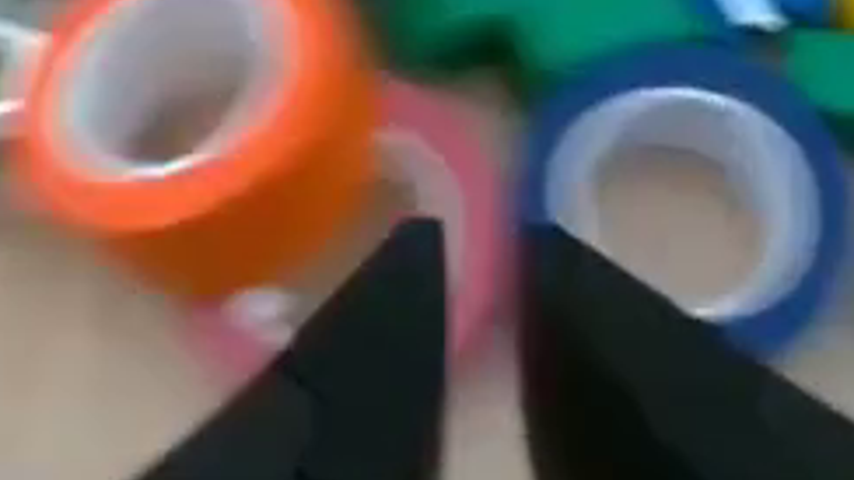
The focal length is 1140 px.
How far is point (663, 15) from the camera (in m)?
0.220
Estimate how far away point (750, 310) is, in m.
0.192
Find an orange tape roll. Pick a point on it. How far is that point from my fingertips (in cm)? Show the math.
Where the fingertips would meet: pixel (495, 278), depth ~ 10.9 cm
Orange tape roll: pixel (215, 19), depth ~ 20.4 cm
Forward = object depth - fingertip depth = 20.4 - 10.9 = 9.5 cm
Right of the fingertips ~ -4.1 cm
Down from the fingertips ~ -3.0 cm
Total distance = sqrt(forward**2 + right**2 + down**2) = sqrt(9.5**2 + (-4.1)**2 + (-3.0)**2) = 10.8 cm
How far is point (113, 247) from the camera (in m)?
0.184
